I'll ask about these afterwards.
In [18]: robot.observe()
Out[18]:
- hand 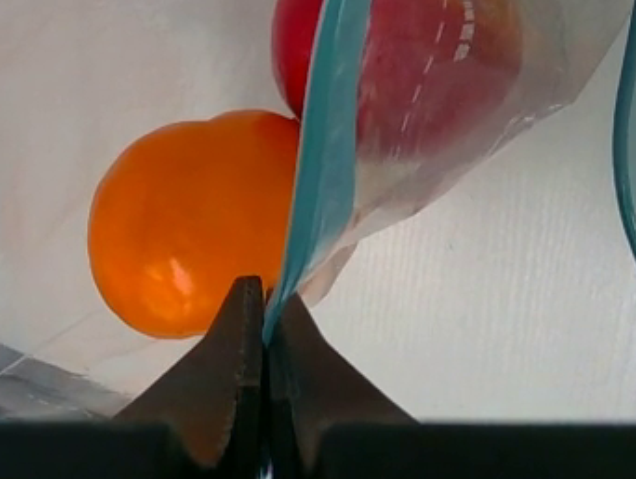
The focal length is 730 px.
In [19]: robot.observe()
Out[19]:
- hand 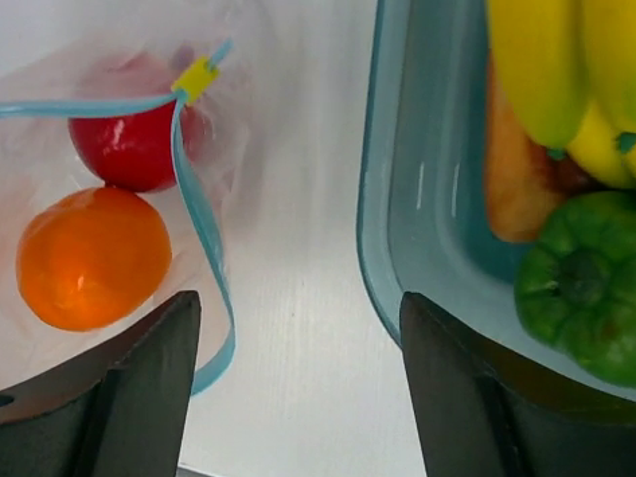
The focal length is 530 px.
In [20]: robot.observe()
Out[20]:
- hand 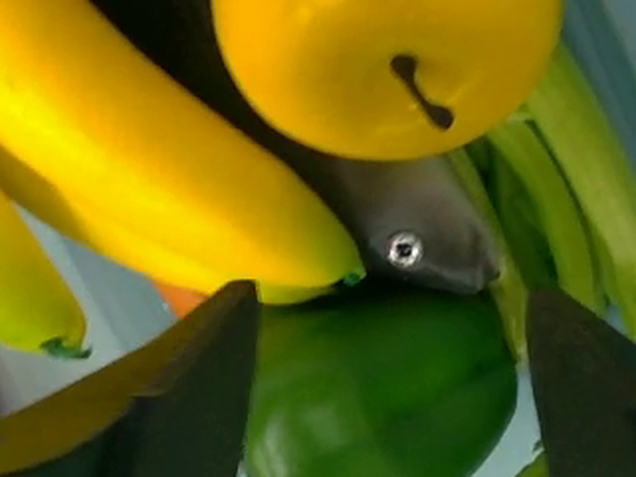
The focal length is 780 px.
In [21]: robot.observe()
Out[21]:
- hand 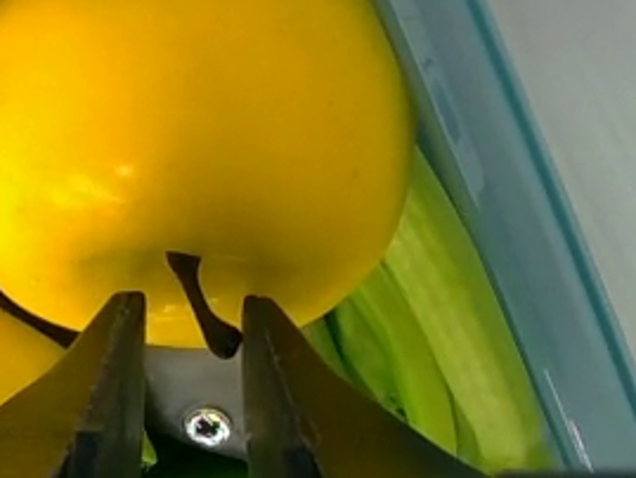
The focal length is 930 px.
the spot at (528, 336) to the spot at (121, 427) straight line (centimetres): 13
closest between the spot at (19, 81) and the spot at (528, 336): spot at (19, 81)
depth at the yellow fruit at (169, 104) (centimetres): 14
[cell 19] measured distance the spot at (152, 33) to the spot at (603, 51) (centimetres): 28
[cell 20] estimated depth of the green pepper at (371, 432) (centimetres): 21
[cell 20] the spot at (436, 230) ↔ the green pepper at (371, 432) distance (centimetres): 6
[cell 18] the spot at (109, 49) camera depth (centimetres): 34
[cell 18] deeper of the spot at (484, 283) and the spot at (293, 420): spot at (484, 283)
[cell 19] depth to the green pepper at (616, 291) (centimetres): 20
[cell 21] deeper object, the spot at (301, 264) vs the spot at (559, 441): spot at (559, 441)
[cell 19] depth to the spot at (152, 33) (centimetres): 34
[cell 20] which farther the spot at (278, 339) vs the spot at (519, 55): spot at (278, 339)
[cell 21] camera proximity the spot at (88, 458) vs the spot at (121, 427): spot at (88, 458)
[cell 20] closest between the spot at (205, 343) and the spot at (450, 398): spot at (205, 343)
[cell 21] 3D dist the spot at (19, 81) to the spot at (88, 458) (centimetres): 7
